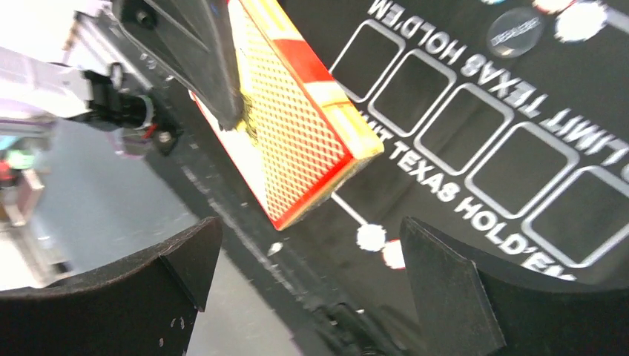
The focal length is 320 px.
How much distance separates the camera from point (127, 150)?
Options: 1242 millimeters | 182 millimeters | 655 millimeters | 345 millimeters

655 millimeters

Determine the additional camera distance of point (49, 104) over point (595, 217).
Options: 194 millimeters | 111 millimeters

111 millimeters

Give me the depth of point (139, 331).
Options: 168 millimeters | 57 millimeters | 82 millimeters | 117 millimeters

82 millimeters

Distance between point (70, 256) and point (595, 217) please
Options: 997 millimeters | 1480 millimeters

997 millimeters

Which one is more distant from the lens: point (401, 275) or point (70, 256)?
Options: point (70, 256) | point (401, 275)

point (70, 256)

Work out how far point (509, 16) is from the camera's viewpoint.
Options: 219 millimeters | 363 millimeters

363 millimeters

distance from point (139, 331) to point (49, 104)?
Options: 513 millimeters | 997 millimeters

513 millimeters

